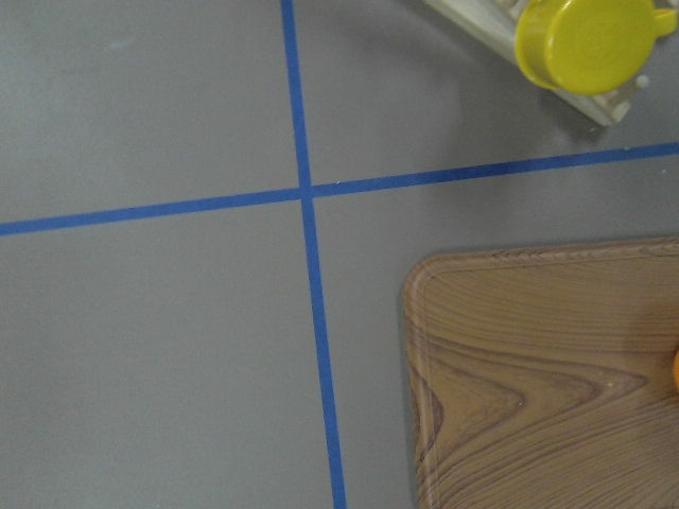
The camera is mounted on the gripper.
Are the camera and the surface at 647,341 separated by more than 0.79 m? nope
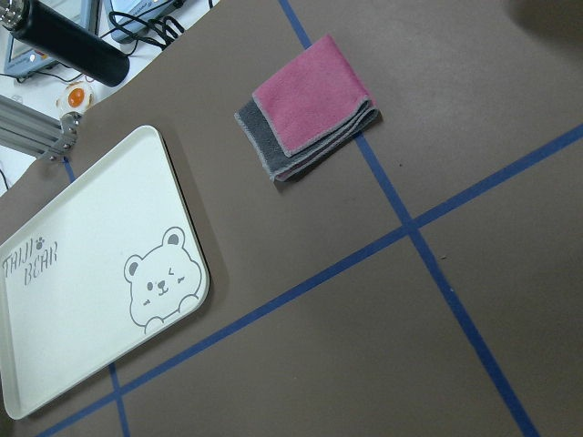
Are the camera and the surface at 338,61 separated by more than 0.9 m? nope
